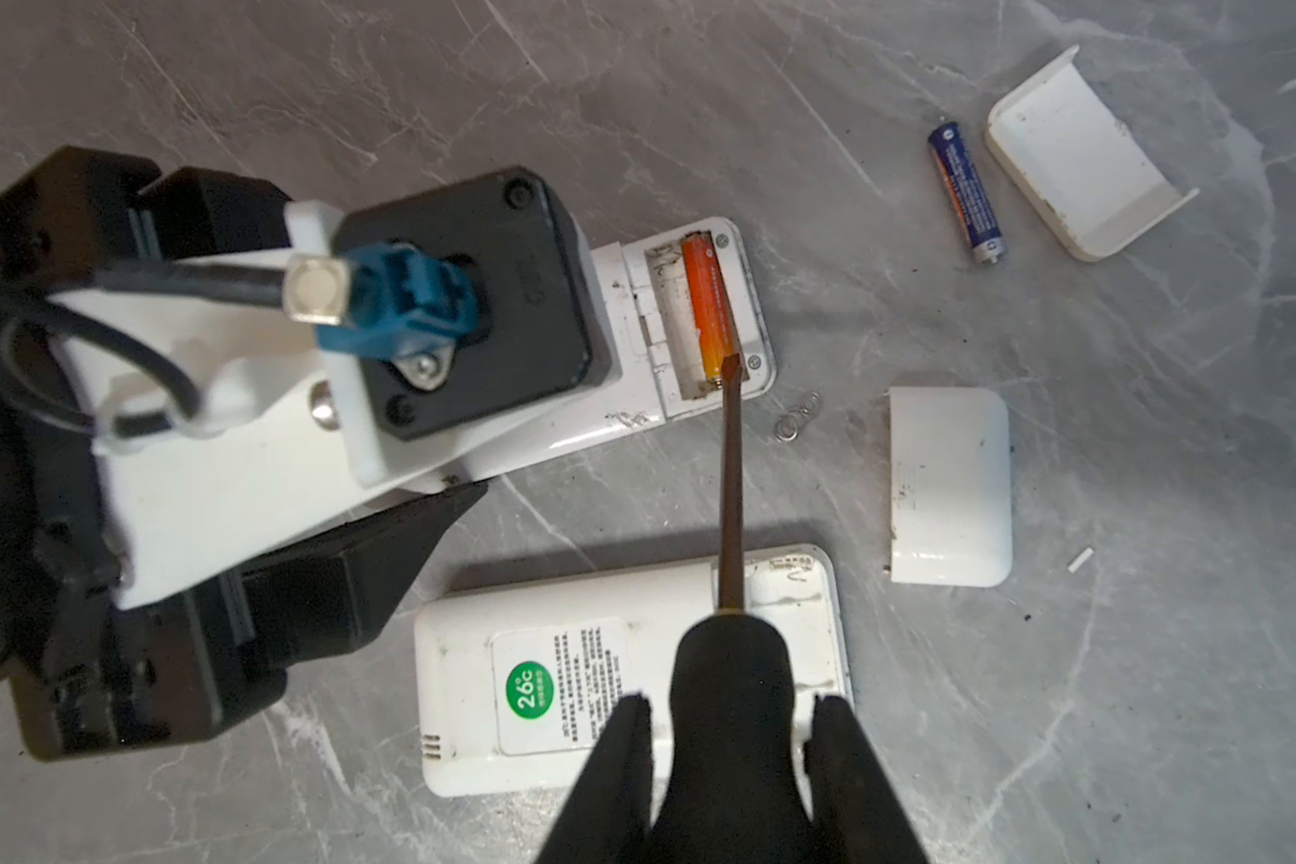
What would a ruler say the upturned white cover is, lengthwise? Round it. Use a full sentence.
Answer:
The overall length of the upturned white cover works out to 6 cm.
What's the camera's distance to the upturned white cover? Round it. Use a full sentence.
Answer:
Measured from the camera, the upturned white cover is 21 cm away.
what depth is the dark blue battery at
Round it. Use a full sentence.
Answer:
The dark blue battery has a depth from the camera of 21 cm.
